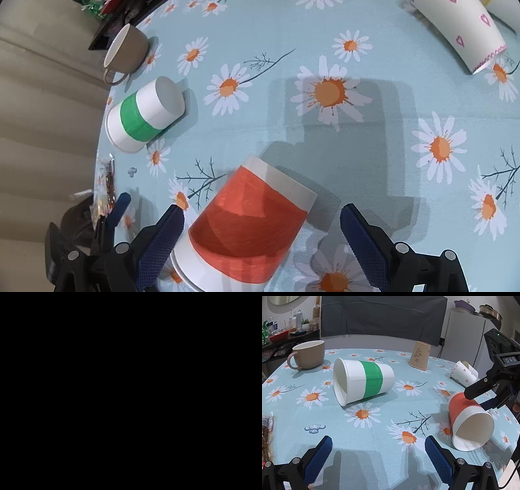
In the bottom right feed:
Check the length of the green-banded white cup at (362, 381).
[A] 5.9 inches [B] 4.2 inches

[B]

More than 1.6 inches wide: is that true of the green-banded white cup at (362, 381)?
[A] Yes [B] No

[A]

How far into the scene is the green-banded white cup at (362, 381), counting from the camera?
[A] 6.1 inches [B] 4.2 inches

[A]

